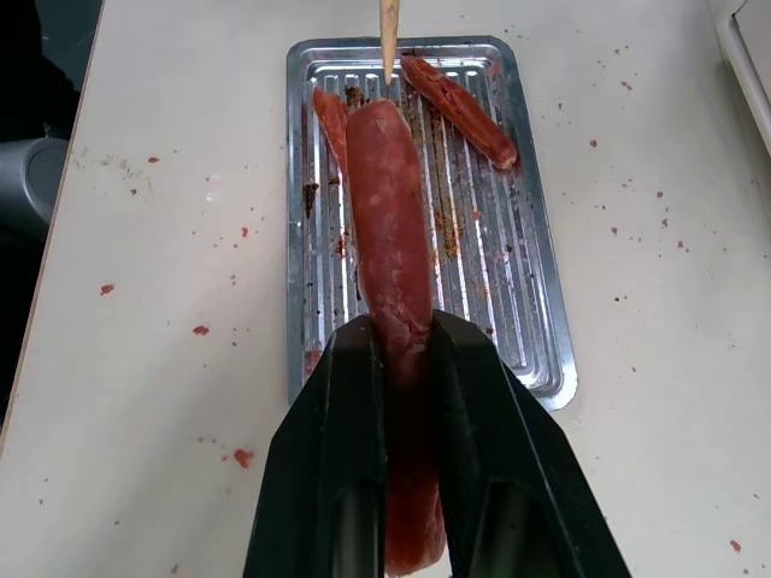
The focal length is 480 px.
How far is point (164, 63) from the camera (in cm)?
29.5
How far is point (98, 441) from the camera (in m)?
0.23
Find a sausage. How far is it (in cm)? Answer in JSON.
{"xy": [453, 101], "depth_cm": 26.6}
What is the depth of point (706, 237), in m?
0.26
